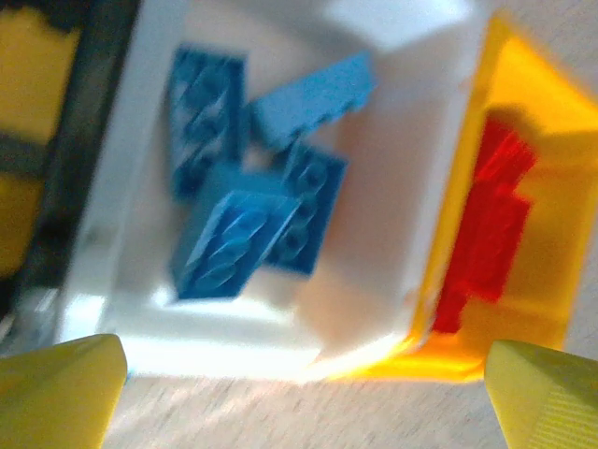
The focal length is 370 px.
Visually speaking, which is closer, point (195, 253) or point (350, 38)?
point (195, 253)

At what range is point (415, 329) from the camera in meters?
0.149

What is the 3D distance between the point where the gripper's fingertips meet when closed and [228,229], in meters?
0.072

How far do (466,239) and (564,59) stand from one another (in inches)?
8.17

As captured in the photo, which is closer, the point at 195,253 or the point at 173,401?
the point at 195,253

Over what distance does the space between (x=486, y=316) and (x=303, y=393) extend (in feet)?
0.420

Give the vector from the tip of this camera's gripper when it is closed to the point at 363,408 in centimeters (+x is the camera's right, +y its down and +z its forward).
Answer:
(4.3, 9.0, 15.2)

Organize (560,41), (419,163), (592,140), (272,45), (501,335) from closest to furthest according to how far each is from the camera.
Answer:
(419,163), (272,45), (592,140), (501,335), (560,41)

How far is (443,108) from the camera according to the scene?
0.500 feet

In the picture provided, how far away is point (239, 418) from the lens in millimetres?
205

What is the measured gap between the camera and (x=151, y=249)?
0.170 metres

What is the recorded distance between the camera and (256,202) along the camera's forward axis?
0.149 metres

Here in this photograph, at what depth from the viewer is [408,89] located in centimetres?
16.9

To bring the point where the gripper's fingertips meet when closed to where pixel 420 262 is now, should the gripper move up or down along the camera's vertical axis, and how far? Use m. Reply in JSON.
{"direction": "up", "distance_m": 0.019}

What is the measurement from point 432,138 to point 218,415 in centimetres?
17.9

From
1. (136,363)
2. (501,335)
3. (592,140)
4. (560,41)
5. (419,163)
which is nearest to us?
(136,363)

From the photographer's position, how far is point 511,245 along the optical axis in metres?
0.218

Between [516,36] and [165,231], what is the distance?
183mm

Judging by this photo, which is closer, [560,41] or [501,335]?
[501,335]

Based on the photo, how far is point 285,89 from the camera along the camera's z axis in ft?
0.548

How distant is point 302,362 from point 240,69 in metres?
0.136

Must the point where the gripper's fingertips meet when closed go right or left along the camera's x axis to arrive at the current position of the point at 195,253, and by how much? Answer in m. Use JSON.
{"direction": "left", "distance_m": 0.044}

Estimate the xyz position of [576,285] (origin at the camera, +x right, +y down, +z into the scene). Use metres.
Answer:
(0.162, 0.036, 0.209)

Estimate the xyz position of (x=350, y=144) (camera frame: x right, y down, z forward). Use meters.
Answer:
(0.027, -0.042, 0.192)

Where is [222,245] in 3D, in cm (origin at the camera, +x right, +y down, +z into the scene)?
(-3.1, 0.9, 15.0)

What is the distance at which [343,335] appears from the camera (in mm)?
170

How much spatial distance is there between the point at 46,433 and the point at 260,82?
0.163m
